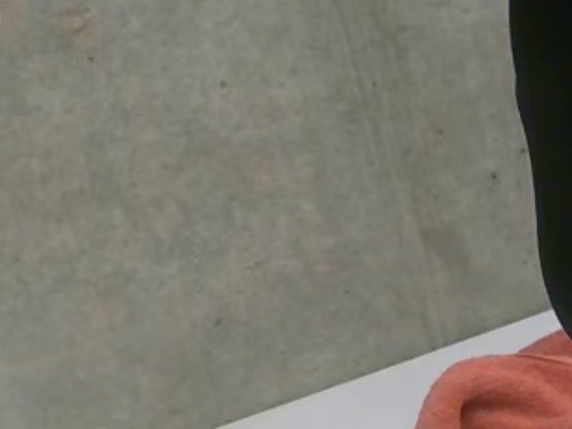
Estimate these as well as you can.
Query: Between pixel [100, 206] and pixel [435, 126], what's the distance (cm)? Digits only.
Result: 33.6
Query: Tell me the distance from the viewpoint to pixel [435, 126]. In cm, please. Digits only.
Result: 72.8
Query: I'd like the distance from the camera to pixel [458, 87]. In cm, please. Digits only.
Result: 72.8
Query: Guess how far pixel [206, 71] is from the lens. In cm, please. Digits only.
Result: 68.1
Query: I want to know how far pixel [100, 206] is from the camera. In cm, please. Digits only.
Result: 67.8
Query: Are the camera and pixel [195, 418] separated by more than 50 cm? Reply YES or NO.
Result: YES
Query: At what distance from the camera does pixel [424, 37] appear (cm)? Digits only.
Result: 71.6
Query: What depth does the camera see pixel [34, 187] at (cm)? Digits only.
Result: 66.5
